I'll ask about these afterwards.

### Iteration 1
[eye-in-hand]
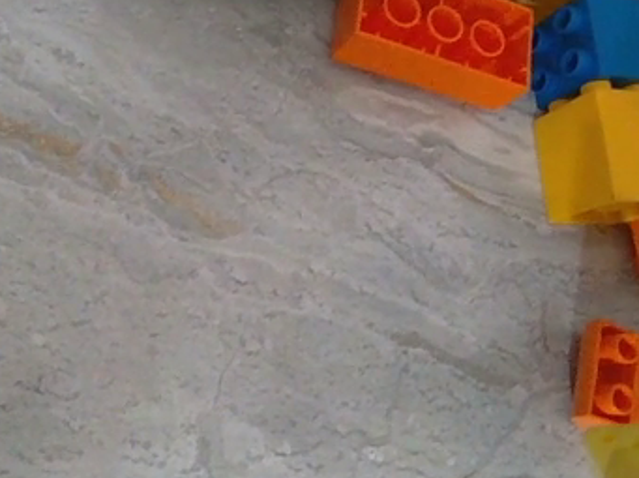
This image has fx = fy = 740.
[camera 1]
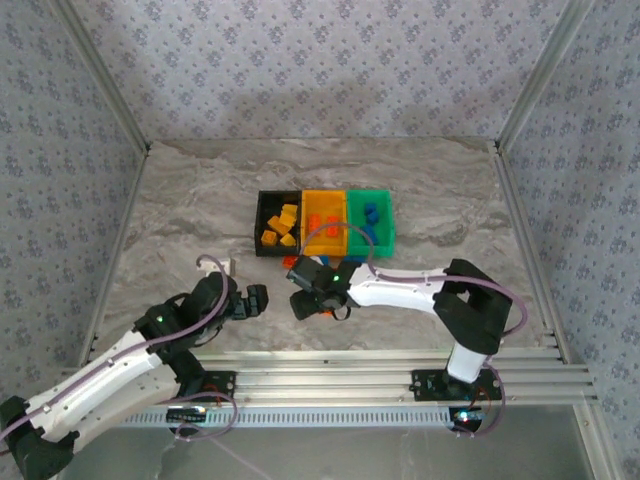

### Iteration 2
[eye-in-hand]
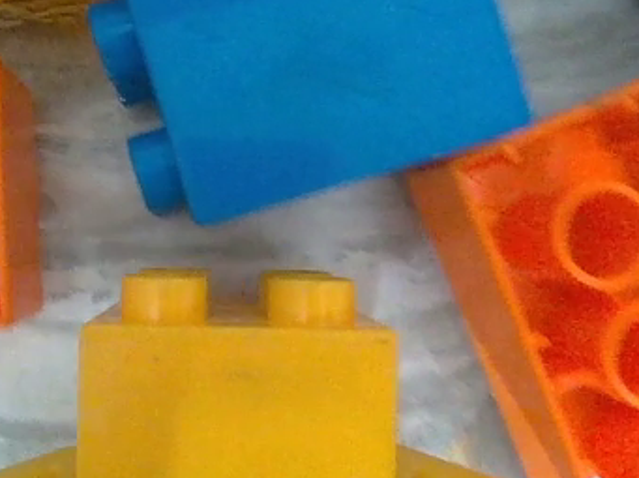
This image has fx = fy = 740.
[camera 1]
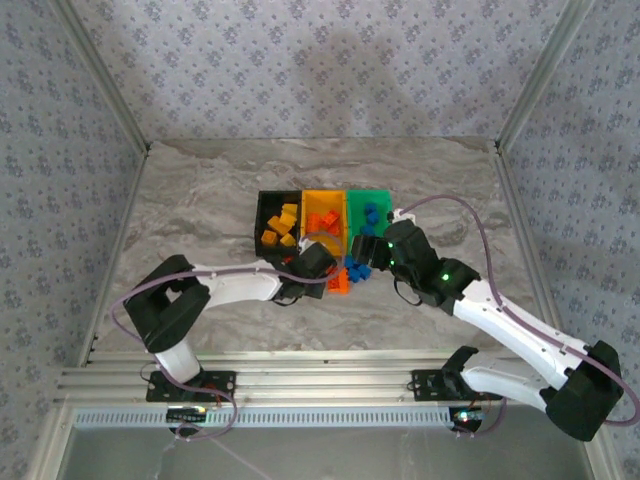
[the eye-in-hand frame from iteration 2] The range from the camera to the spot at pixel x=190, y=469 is 6.9 cm.
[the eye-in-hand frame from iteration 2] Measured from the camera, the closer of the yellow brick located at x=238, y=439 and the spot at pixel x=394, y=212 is the yellow brick located at x=238, y=439.
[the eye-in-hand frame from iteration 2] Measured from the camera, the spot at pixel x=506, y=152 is 9.3 cm away.
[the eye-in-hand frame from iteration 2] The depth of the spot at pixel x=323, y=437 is 7.2 cm.
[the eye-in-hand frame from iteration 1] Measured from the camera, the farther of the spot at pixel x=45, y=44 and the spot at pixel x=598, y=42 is the spot at pixel x=598, y=42.
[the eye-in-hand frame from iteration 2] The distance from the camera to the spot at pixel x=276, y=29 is 7.7 cm.
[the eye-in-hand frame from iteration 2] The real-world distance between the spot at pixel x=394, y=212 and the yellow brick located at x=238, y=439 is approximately 5.1 cm.
